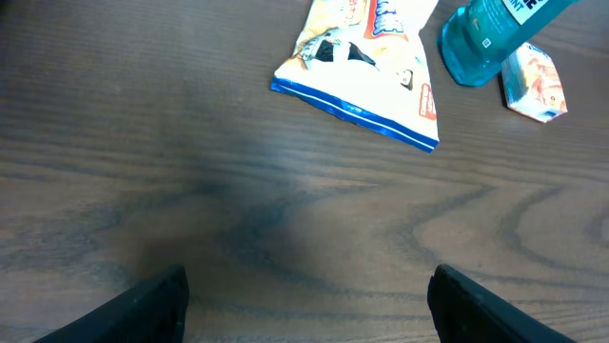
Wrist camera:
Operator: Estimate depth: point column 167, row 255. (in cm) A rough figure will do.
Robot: The camera is 17 cm from point column 167, row 255.
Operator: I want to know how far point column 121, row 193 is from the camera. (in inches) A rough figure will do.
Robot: 7 in.
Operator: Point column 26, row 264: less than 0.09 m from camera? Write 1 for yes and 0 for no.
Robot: 0
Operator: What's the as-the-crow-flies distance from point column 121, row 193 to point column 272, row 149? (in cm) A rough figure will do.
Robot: I get 10 cm.
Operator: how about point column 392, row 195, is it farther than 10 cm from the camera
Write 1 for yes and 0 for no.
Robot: 1
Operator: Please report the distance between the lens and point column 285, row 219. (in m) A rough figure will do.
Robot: About 0.20 m.
